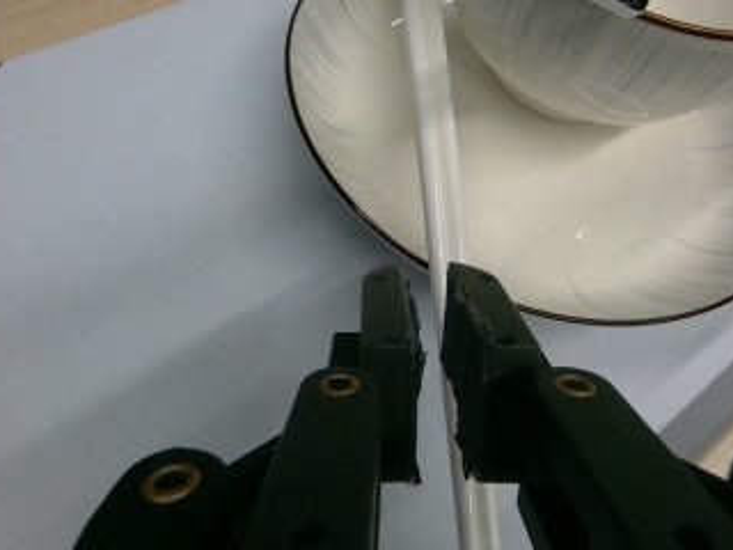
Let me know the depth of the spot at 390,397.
About 3 in from the camera.
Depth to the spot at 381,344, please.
Around 3 in.
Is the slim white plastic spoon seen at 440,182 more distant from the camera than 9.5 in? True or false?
false
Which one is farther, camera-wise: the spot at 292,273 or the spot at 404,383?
My answer is the spot at 292,273.
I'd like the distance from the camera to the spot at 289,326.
It's roughly 6 in from the lens.
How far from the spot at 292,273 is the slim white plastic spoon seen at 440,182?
Just about 2 in.
